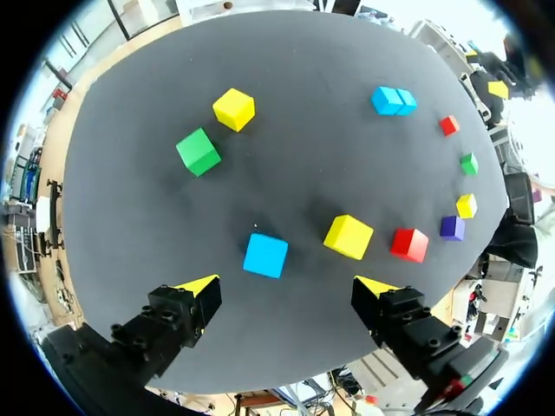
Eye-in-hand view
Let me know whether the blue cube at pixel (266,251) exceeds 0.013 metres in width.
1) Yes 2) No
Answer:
1
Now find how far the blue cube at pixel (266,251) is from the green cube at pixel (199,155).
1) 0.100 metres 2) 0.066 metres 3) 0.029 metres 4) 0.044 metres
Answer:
1
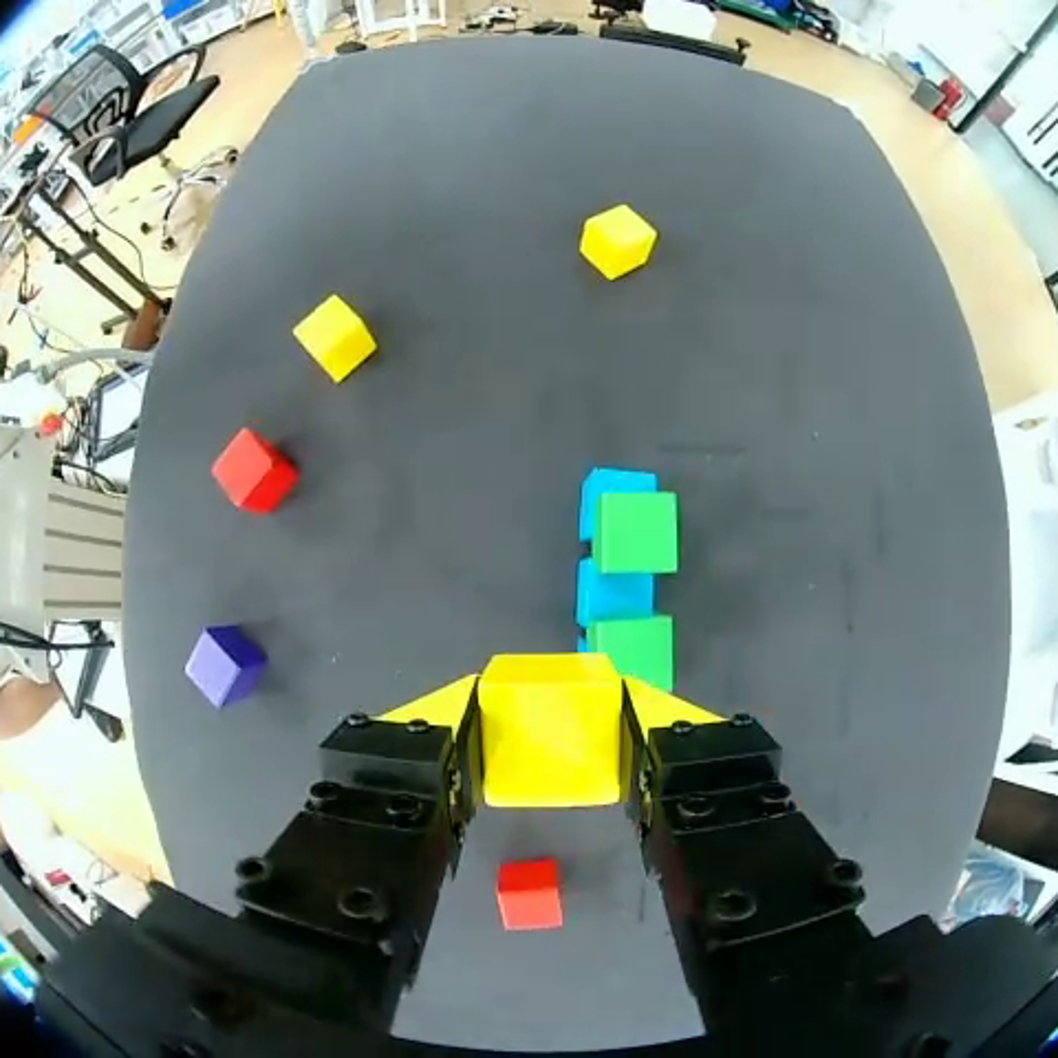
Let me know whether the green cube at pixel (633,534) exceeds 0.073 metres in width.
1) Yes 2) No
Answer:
2
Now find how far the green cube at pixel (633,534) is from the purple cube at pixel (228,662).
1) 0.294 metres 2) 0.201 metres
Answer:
2
